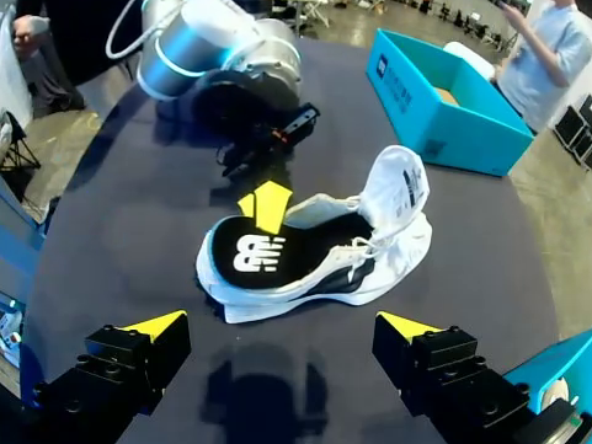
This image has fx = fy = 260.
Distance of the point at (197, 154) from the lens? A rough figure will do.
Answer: 16in from the camera.
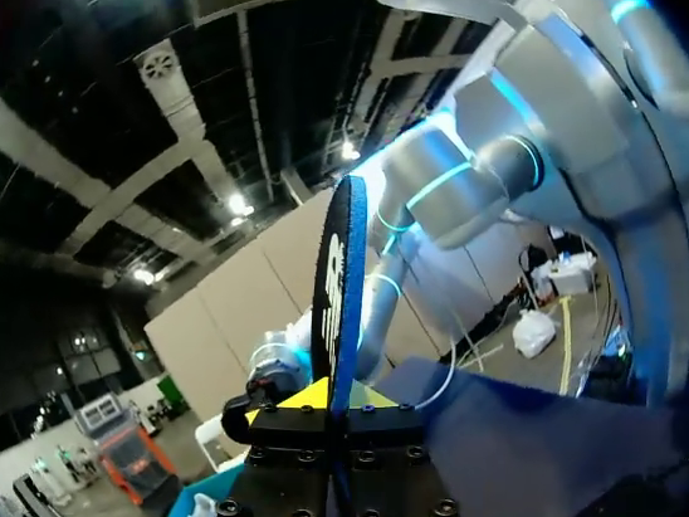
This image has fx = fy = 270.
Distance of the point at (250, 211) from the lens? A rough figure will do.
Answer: 277in from the camera.
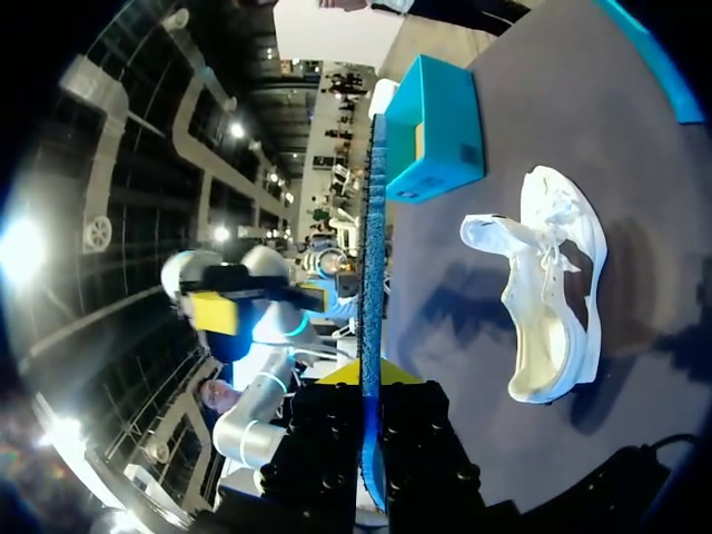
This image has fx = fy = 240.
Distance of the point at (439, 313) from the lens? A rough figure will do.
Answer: 23in from the camera.
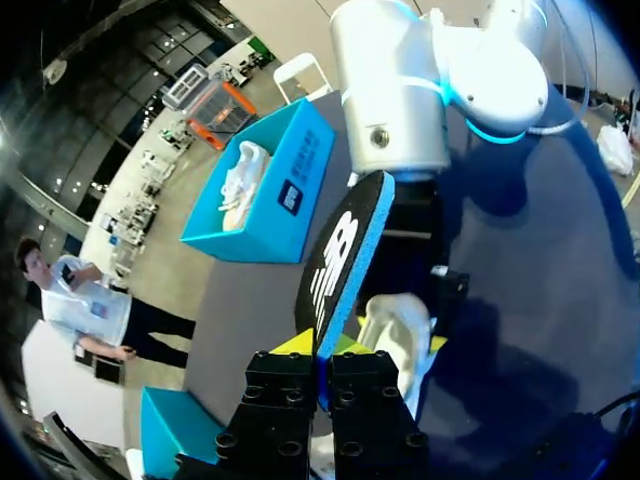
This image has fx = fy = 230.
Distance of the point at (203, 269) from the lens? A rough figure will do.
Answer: 93in from the camera.
